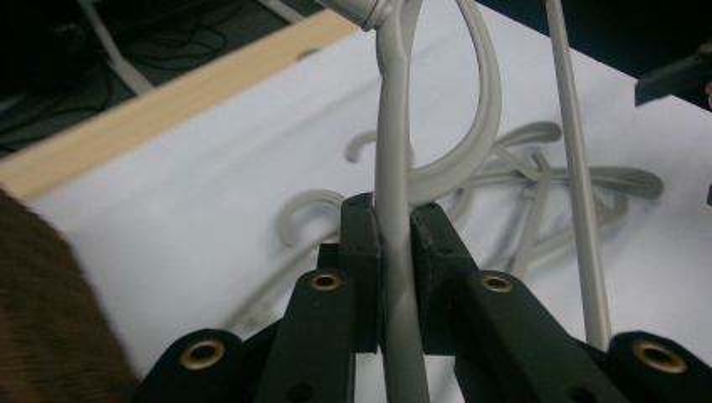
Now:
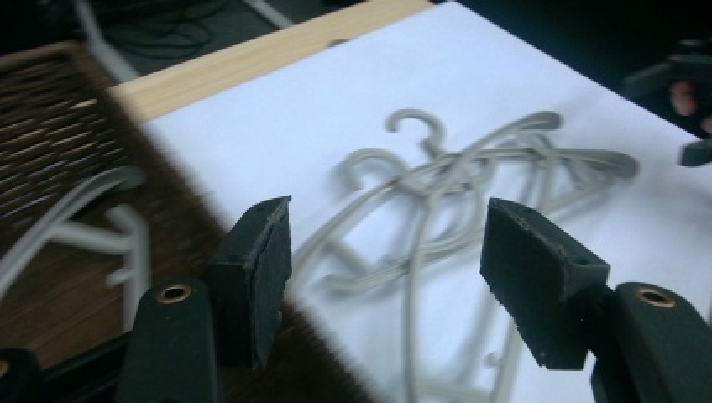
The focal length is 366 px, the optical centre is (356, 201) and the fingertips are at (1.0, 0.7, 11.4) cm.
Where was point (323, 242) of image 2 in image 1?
[247, 314]
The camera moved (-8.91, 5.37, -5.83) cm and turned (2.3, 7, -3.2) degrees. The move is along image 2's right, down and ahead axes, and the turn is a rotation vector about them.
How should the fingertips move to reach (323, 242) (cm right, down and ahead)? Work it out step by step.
Same point in image 1: (247, 314)
Lens distortion: small
Corrected for the turn = (247, 314) rotated by (-2.3, -7, 3.2) degrees = (187, 328)
Disparity in x = 187 - 323 = -136 px
Pixels from centre = 187 - 356 = -169 px
Depth = (focal length * move right - pixels from centre * move ahead) / disparity = (366 * (-8.91) - (-169) * (-5.83)) / (-136) = (-3261.06 - 985.27) / (-136) = -4246.33 / (-136) = 31.2 cm
Right of the camera = (x - centre x) * depth / focal length = (323 - 356) * 31.2 / 366 = -2.8 cm
Down from the camera = (y - centre y) * depth / focal length = (242 - 201) * 31.2 / 366 = 3.5 cm
Offset = (right, down, depth) - fingertips = (-2.8, 3.5, 31.2) - (1.0, 0.7, 11.4) = (-3.8, 2.8, 19.8) cm
Between the fingers? no
